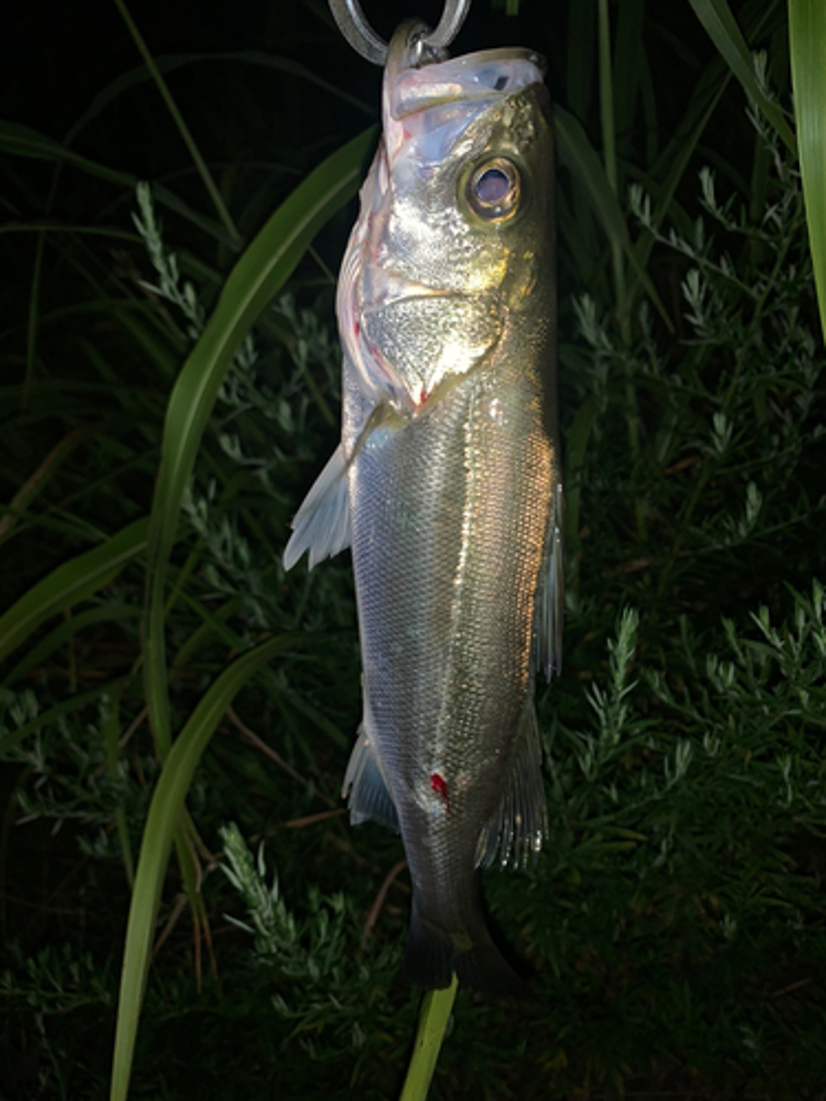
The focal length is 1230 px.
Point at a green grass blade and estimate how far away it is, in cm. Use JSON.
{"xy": [214, 371], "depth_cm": 61.7}
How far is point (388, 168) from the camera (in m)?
0.546
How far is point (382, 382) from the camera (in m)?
0.553
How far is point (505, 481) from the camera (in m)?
0.545
